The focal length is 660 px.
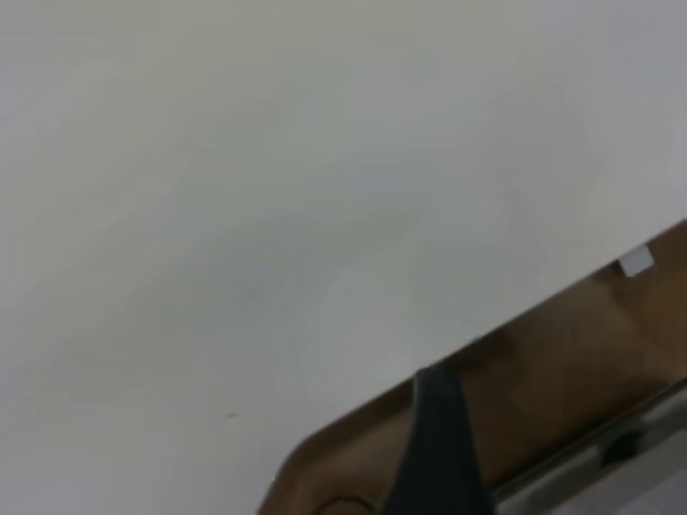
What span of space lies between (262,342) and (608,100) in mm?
237

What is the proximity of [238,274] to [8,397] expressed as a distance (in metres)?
0.132

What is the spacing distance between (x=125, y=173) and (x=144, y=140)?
23 mm

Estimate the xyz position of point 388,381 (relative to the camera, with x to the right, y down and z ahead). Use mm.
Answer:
(19, 59, 332)

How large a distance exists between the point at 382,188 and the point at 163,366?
0.497 ft

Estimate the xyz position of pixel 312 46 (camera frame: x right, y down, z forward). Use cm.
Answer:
(-2.3, -13.2, 40.0)

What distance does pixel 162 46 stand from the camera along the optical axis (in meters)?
0.404

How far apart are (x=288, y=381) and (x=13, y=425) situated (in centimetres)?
14.0

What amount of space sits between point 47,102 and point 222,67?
0.105 m

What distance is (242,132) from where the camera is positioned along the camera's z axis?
1.262 feet

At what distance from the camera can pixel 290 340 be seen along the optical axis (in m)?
0.340

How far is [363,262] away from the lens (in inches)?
13.92

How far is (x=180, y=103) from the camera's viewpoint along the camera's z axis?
391mm

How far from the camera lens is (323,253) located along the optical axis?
356 millimetres

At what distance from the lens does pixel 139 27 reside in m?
0.410

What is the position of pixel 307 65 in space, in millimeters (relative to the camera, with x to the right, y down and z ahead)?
(-26, -119, 396)

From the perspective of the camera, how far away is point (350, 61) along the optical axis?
0.395 meters

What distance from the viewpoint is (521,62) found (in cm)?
38.9
